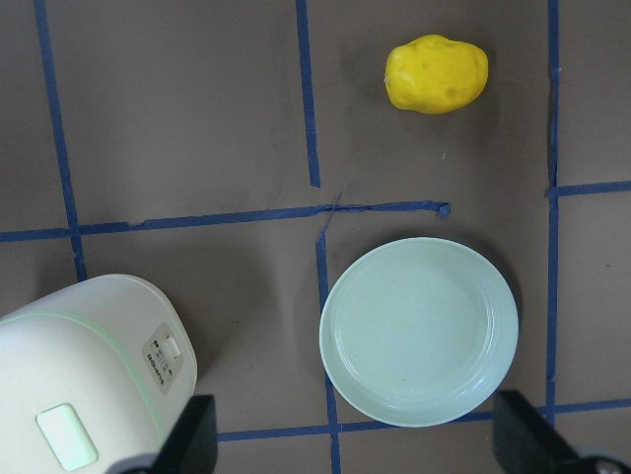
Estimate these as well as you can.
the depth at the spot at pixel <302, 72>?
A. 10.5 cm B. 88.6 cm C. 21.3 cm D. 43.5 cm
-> D. 43.5 cm
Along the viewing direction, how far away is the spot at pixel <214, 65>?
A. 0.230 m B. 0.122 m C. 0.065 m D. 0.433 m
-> D. 0.433 m
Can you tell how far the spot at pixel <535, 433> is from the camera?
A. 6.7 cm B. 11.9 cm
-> B. 11.9 cm
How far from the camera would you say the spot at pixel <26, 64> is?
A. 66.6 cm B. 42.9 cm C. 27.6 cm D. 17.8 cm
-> B. 42.9 cm
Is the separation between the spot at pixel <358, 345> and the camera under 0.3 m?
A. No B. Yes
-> A. No
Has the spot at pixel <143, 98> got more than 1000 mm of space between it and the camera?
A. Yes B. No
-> B. No
